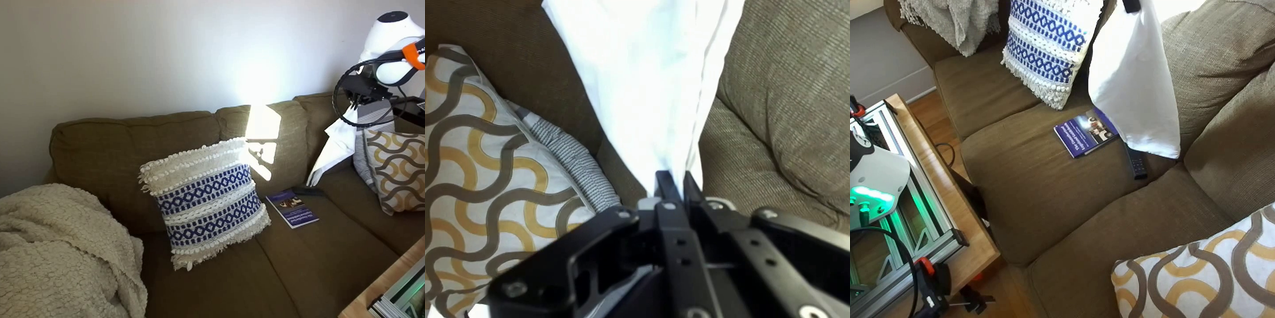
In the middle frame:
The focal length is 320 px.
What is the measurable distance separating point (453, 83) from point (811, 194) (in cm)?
62.1

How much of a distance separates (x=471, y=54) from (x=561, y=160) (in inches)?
11.13

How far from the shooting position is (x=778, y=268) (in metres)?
0.089

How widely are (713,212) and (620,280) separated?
4.3 centimetres

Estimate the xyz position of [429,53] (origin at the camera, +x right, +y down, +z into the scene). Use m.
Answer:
(-0.409, -0.209, 0.611)

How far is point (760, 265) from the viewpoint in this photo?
0.295 ft

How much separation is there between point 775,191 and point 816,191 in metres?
0.050

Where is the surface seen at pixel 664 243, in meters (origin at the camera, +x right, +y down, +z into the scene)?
(0.008, 0.025, 0.097)

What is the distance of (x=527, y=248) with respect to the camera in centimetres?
57.9

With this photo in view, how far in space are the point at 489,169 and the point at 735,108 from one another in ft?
1.409

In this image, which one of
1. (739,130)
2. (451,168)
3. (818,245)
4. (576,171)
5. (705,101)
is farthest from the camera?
(576,171)

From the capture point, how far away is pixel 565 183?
599mm

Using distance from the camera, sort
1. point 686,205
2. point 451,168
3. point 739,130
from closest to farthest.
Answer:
point 686,205 < point 739,130 < point 451,168

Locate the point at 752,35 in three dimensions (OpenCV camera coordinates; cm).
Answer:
(14.8, -16.2, 43.6)

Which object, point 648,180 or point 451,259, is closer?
point 648,180

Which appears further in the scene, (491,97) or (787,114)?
(491,97)

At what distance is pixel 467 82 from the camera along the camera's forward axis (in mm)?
587

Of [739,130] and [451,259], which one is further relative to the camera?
[451,259]

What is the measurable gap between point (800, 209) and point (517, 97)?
598mm

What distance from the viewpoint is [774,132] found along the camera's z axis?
453mm

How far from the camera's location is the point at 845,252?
10.4 cm

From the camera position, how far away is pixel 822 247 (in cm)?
10.7

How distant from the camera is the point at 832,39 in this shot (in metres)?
0.376
